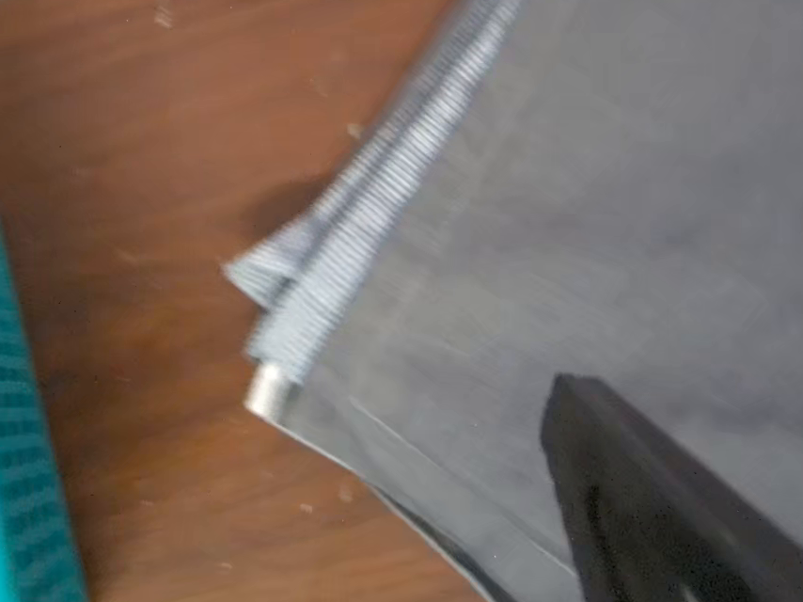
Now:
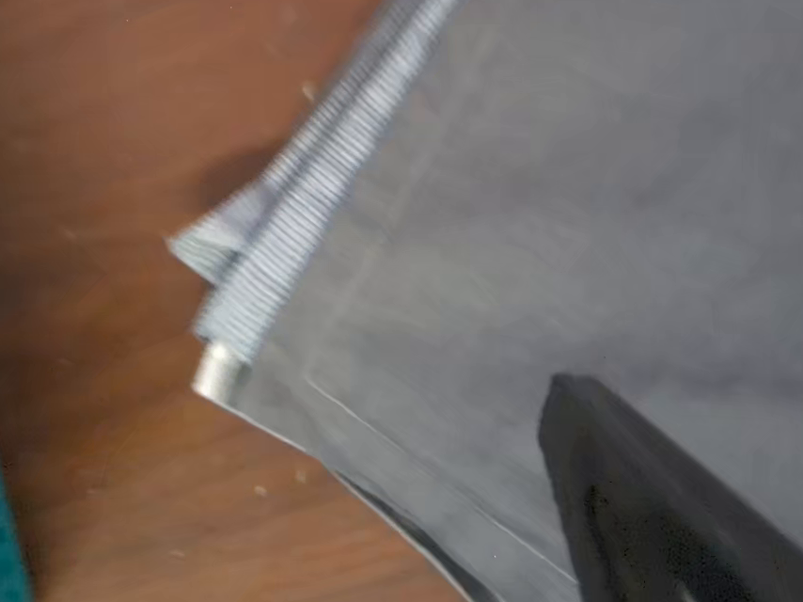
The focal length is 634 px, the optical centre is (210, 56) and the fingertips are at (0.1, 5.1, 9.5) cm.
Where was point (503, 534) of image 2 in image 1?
[541, 555]
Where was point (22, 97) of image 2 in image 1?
[84, 127]
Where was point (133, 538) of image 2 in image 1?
[184, 549]
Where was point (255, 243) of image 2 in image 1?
[306, 270]
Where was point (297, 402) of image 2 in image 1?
[344, 422]
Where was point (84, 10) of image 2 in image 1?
[143, 49]
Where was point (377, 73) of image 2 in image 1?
[421, 116]
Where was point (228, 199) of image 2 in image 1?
[280, 229]
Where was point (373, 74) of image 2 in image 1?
[417, 117]
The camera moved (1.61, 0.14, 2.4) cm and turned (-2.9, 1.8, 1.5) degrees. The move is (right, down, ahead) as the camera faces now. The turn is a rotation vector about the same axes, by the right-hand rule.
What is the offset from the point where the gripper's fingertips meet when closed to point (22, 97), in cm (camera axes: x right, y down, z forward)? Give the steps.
Match in image 1: (84, 127)
Lens distortion: small
With the camera's turn undone = (84, 127) rotated by (2.9, -1.8, -1.5) degrees = (65, 99)
Shift in x = 65 - 22 = 43 px
Pixels from centre = 65 - 210 = -145 px
Depth = (focal length × move right - pixels from centre × move ahead) / shift = (634 × 1.61 - (-145) × 2.4) / 43 = (1020.74 - (-348)) / 43 = 1368.74 / 43 = 31.8 cm
Right of the camera ≈ -9.5 cm
Down from the camera ≈ 1.9 cm
From the fingertips = (right, down, depth) - fingertips = (-9.5, 1.9, 31.8) - (0.1, 5.1, 9.5) = (-9.6, -3.2, 22.3) cm
Between the fingers? no
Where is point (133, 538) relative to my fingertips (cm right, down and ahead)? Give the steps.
Match in image 1: (184, 549)
Lens distortion: small
With the camera's turn undone = (184, 549) rotated by (2.9, -1.8, -1.5) degrees = (177, 501)
Shift in x = 177 - 133 = 44 px
Pixels from centre = 177 - 210 = -33 px
Depth = (focal length × move right - pixels from centre × move ahead) / shift = (634 × 1.61 - (-33) × 2.4) / 44 = (1020.74 - (-79.2)) / 44 = 1099.94 / 44 = 25.0 cm
Right of the camera ≈ -3.1 cm
Down from the camera ≈ 17.8 cm
From the fingertips = (right, down, depth) - fingertips = (-3.1, 17.8, 25.0) - (0.1, 5.1, 9.5) = (-3.2, 12.7, 15.5) cm
Between the fingers? no
